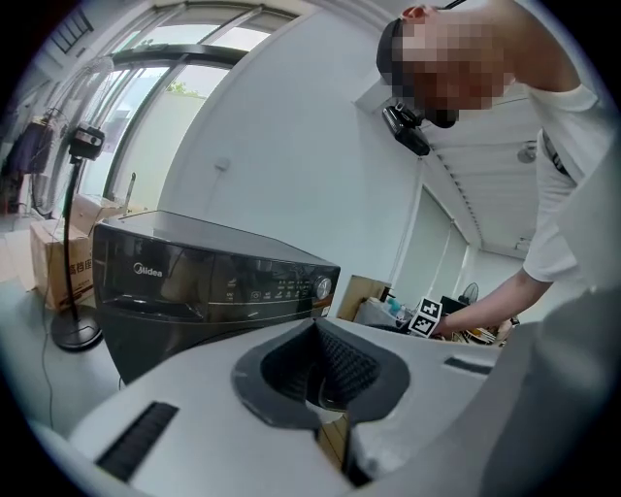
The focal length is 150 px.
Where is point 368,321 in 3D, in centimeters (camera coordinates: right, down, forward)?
(55.4, 73.6, 126.4)

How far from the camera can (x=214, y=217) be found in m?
0.924

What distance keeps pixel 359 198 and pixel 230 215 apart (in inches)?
43.46

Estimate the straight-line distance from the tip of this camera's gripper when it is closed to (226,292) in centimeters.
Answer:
20.2

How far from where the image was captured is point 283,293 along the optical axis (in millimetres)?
319

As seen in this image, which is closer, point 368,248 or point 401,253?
point 368,248

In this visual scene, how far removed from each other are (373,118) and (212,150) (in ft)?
5.179

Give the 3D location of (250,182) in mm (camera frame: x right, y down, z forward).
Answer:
(-431, -451, 969)

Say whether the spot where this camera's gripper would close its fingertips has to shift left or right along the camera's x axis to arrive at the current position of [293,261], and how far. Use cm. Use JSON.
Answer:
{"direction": "left", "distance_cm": 4.6}

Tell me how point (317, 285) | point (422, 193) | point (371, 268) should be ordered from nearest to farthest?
1. point (317, 285)
2. point (371, 268)
3. point (422, 193)

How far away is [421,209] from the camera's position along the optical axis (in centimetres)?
189.2

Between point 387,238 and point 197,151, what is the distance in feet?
6.251

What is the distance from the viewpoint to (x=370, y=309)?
1299mm

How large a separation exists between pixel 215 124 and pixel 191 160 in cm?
32.6

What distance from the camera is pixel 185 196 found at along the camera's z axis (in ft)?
2.698

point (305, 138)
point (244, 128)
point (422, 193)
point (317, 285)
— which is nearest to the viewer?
point (317, 285)

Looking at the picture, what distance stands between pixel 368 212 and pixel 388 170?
1.841ft

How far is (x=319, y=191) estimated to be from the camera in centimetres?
115.6

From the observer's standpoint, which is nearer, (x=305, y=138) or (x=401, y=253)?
(x=305, y=138)

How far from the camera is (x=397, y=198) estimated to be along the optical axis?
1476 millimetres

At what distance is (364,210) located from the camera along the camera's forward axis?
133.7 cm

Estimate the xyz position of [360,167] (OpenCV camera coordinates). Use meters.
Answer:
(0.469, -0.736, 1.249)

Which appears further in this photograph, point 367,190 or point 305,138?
point 367,190

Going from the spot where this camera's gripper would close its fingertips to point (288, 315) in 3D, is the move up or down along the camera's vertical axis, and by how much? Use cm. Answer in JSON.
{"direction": "down", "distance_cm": 12.5}

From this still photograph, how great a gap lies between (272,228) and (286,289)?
2.707 feet

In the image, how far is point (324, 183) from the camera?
3.798ft

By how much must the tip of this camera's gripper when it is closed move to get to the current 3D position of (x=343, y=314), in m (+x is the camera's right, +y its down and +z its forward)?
(0.334, 0.652, 1.294)
